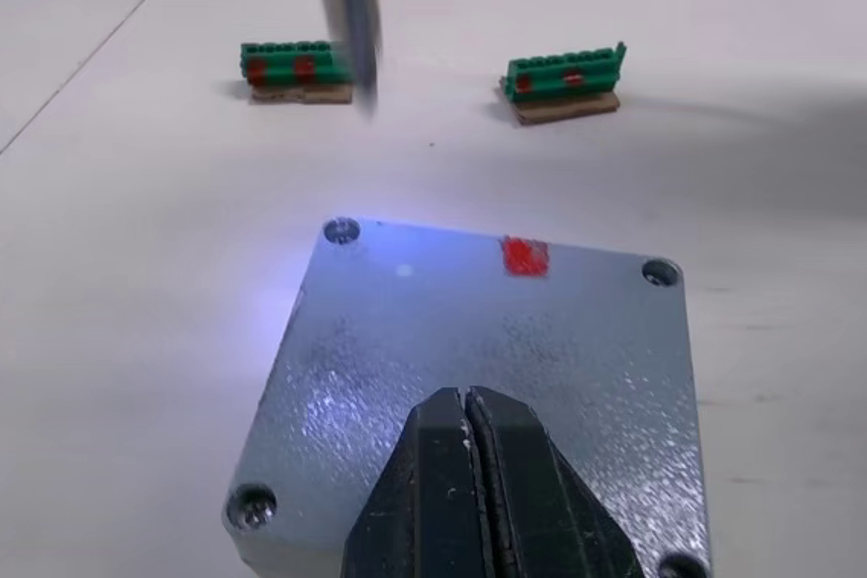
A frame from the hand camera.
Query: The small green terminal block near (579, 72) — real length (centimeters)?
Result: 4.6 cm
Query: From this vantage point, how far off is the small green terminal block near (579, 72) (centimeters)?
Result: 22.7 cm
